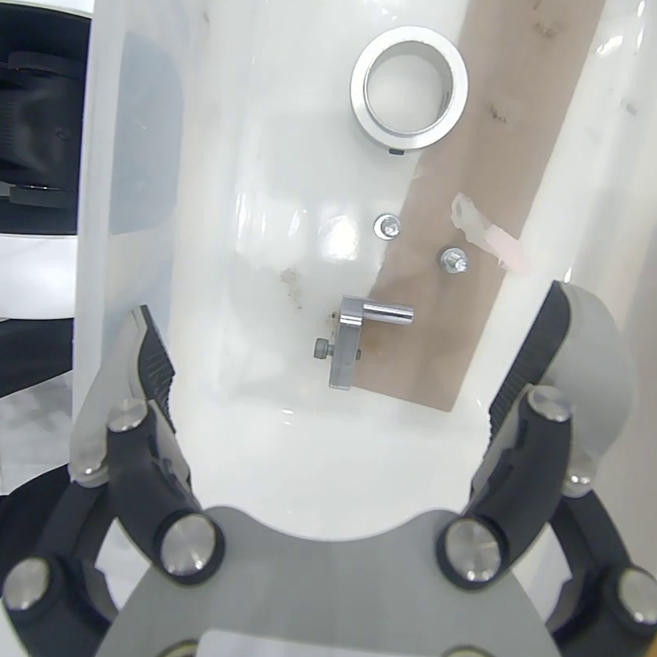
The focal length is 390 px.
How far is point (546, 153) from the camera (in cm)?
18.0
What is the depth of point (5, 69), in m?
0.552
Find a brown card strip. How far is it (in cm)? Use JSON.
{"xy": [532, 20], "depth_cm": 16.8}
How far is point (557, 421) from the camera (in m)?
0.077
